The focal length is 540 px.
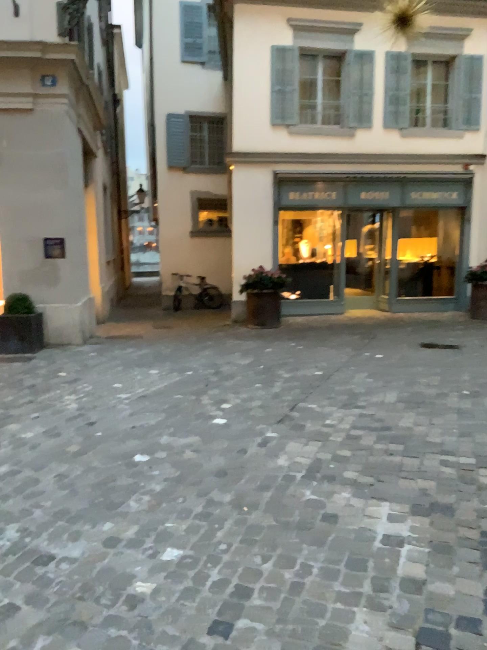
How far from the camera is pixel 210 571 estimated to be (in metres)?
2.27

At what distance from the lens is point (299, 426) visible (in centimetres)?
400

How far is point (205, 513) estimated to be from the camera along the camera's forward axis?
9.02 feet

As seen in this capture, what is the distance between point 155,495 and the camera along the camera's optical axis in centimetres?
294

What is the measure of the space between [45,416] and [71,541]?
1.94 meters

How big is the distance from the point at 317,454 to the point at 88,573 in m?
1.65

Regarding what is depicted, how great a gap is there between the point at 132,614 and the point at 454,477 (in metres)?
1.93

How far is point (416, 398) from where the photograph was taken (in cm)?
462

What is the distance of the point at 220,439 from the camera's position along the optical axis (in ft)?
12.3

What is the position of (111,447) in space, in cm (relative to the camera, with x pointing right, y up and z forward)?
(-88, -86, 362)

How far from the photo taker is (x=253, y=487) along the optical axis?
302 centimetres

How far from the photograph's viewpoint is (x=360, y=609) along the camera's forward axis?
2.03m

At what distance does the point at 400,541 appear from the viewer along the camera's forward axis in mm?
2457

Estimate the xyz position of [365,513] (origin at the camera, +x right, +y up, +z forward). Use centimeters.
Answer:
(61, -97, 271)

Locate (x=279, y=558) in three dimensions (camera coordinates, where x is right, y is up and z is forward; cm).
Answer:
(16, -104, 234)

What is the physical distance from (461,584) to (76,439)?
260 cm
